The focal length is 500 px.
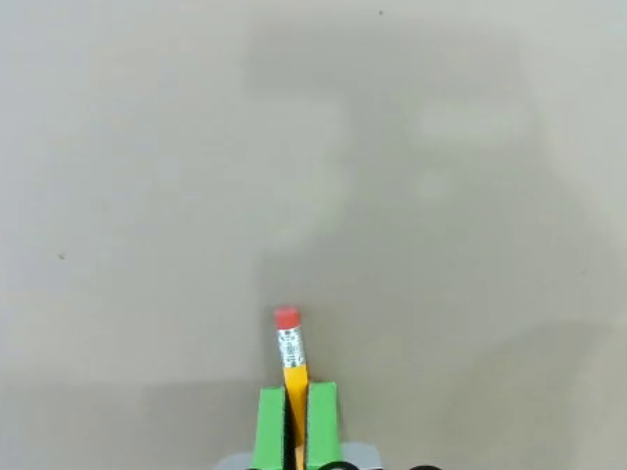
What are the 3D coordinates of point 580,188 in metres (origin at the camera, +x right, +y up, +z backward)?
(0.082, 0.016, -0.141)

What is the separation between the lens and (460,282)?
0.148 m

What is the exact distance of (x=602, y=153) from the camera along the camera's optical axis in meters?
0.138

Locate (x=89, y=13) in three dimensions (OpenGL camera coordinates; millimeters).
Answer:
(-72, 74, -143)

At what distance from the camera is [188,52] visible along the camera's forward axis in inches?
5.64

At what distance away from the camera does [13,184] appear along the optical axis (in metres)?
0.154

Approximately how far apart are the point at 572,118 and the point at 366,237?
0.242 ft

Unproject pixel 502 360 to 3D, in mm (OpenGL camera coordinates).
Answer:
(61, -39, -151)

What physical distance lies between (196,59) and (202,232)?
2.09 inches

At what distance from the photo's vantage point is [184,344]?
0.158 m

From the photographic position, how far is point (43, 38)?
14.5 centimetres

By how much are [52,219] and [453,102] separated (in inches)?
5.25

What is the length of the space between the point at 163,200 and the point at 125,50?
0.163 feet

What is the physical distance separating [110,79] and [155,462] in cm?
13.5

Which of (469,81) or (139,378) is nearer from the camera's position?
(469,81)

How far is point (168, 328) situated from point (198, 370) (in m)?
0.017

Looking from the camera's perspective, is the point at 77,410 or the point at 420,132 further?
the point at 77,410

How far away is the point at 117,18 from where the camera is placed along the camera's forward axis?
0.469 ft

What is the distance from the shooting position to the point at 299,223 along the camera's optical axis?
0.149m

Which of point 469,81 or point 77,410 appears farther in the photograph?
point 77,410

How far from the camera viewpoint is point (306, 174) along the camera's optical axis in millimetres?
147
